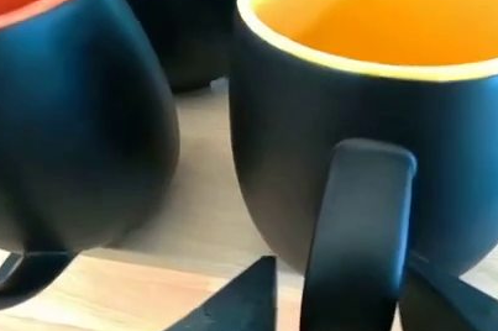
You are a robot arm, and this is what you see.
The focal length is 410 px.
If something is placed just right of the yellow mug near (400,93) in the picture, is it on the side of the yellow mug near (400,93) that faces the orange-red mug near (29,129)?
A. yes
B. no
Answer: B
In a horizontally flipped copy of this image, which side of the yellow mug near (400,93) would the orange-red mug near (29,129) be on, left or right?
A. left
B. right
Answer: B
